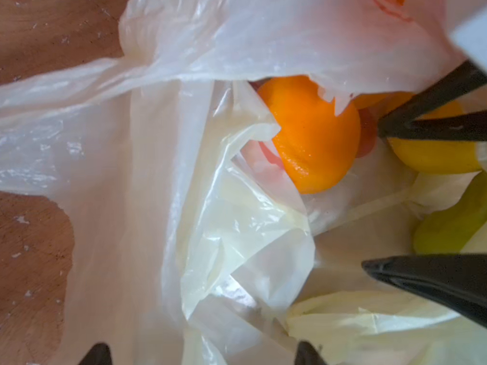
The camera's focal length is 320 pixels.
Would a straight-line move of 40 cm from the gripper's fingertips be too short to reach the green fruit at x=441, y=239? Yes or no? No
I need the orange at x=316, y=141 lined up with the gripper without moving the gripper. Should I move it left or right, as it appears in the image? left
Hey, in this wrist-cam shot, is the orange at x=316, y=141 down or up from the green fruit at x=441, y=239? up
